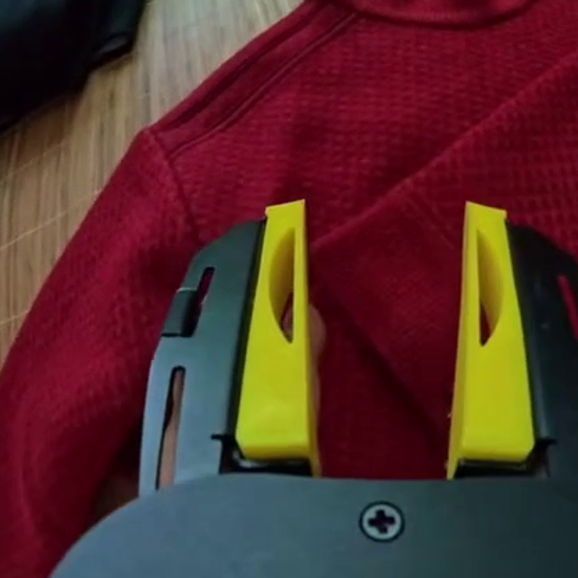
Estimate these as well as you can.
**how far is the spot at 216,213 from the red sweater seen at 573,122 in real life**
They're about 19.4cm apart.

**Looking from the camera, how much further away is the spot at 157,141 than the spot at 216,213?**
Roughly 3.3cm.

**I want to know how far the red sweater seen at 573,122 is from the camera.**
About 15.6cm.

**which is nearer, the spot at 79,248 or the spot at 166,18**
Looks like the spot at 79,248.

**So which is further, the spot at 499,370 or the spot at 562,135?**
The spot at 562,135 is more distant.

